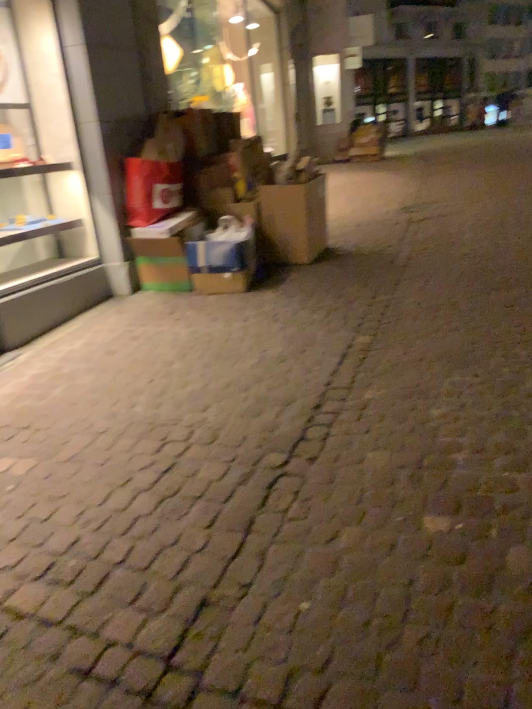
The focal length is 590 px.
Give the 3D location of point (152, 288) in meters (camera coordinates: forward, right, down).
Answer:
(4.42, -0.84, -0.44)

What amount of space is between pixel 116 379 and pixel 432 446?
1678mm

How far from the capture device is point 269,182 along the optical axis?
15.6ft

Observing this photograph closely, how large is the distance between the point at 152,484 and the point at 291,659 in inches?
37.1

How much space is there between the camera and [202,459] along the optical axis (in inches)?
92.4

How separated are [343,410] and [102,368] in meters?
1.42

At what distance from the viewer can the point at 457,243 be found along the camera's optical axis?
457 cm

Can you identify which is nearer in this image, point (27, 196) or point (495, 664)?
point (495, 664)

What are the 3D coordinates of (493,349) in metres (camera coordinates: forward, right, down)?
(2.83, 1.09, 0.01)

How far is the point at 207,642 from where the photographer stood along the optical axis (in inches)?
61.3

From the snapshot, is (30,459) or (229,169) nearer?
(30,459)

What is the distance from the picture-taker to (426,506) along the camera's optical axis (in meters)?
1.88

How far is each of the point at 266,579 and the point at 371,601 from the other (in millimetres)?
321

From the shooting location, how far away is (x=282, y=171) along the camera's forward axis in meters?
4.82

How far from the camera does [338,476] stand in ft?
6.99

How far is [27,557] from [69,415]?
94 cm

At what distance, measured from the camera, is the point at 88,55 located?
407 cm

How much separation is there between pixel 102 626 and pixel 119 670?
16 centimetres

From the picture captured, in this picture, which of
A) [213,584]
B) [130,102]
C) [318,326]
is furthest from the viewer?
[130,102]

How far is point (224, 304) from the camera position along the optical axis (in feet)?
13.4

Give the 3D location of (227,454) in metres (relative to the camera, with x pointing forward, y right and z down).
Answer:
(2.37, -0.15, 0.43)

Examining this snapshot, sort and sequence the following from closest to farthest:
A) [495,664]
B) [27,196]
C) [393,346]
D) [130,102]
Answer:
1. [495,664]
2. [393,346]
3. [27,196]
4. [130,102]
